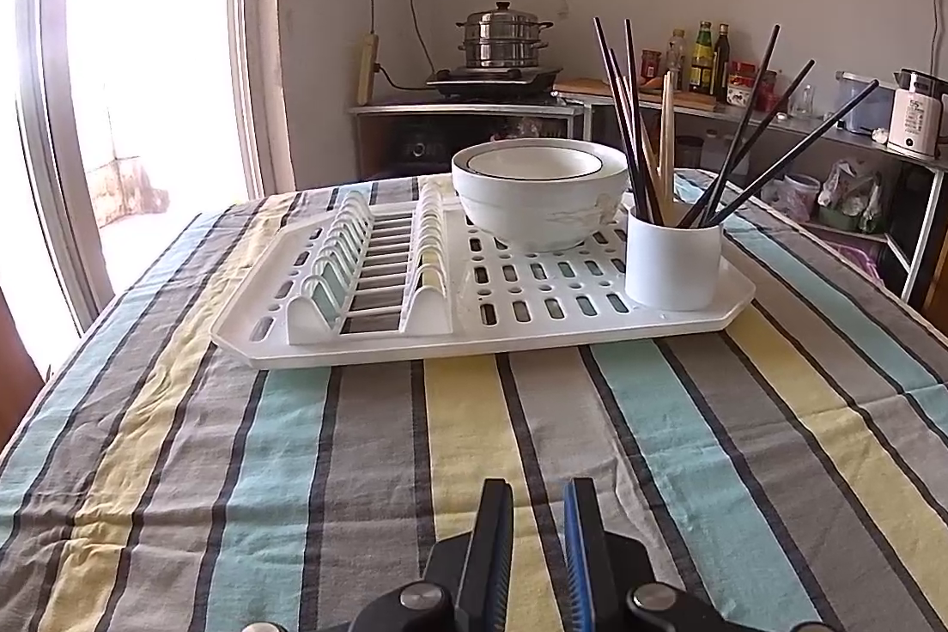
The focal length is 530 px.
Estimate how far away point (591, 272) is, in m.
0.418
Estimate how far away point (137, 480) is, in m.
0.223
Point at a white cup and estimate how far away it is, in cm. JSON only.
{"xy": [671, 266], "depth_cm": 34.1}
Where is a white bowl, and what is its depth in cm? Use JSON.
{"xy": [542, 197], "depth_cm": 38.7}
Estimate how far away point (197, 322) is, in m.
0.359
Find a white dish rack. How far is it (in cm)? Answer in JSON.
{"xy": [361, 282], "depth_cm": 40.2}
